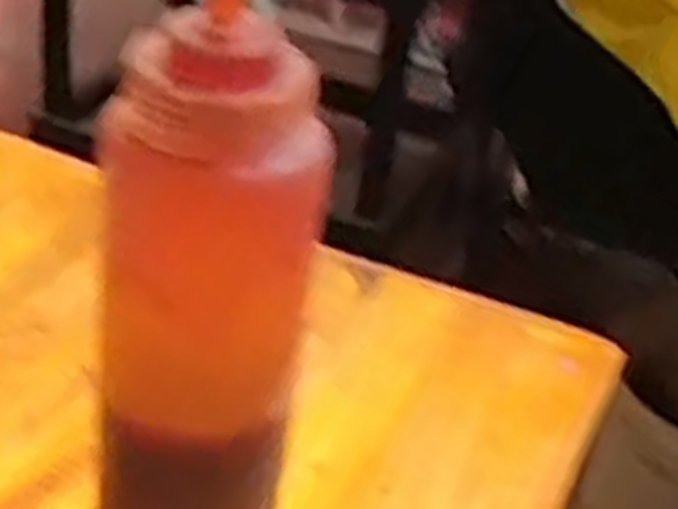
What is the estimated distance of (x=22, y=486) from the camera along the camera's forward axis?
52.2 centimetres

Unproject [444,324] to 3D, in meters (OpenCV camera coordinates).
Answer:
(0.057, 0.038, 0.656)

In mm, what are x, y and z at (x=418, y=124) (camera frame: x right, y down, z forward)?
(140, -232, 2161)

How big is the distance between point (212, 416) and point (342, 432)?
17.1cm

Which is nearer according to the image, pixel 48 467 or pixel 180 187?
pixel 180 187

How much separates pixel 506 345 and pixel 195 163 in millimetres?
318

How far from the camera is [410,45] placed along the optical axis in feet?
6.886

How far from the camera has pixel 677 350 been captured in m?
1.561

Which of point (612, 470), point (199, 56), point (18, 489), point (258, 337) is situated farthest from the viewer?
point (612, 470)

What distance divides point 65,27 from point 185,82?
181.8cm

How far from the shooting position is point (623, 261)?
1488 millimetres

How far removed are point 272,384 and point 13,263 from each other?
11.97 inches

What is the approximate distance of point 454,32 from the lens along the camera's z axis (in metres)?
1.713

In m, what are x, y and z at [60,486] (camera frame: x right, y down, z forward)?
(-0.122, 0.101, 0.523)

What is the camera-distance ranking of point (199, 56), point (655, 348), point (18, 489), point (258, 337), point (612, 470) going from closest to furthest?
point (199, 56) → point (258, 337) → point (18, 489) → point (612, 470) → point (655, 348)

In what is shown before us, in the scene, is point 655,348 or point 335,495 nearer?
point 335,495

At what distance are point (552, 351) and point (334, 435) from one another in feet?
0.469

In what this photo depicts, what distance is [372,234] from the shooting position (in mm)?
1834

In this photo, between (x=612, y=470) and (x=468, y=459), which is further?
(x=612, y=470)

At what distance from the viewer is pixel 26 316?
62.1 centimetres

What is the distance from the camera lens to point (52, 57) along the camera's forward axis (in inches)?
83.99

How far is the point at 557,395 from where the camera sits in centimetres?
61.4

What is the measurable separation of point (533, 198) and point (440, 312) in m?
0.849
